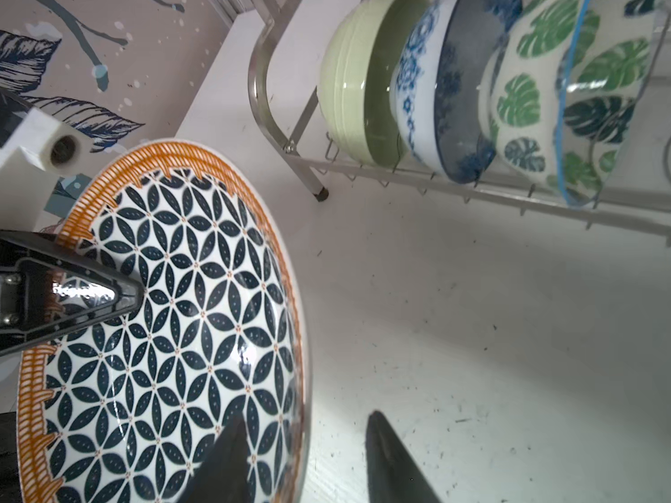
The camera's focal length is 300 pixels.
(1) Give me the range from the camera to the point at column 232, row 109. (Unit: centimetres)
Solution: About 51.6 centimetres
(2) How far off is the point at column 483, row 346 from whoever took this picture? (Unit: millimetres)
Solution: About 240 millimetres
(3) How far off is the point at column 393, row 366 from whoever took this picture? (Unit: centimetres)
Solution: About 25.9 centimetres
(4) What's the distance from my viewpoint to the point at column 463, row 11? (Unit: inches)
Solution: About 6.4 inches
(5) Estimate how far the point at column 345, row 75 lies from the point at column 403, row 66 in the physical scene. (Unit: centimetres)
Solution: About 3.7 centimetres
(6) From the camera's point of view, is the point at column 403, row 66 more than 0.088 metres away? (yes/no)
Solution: Yes
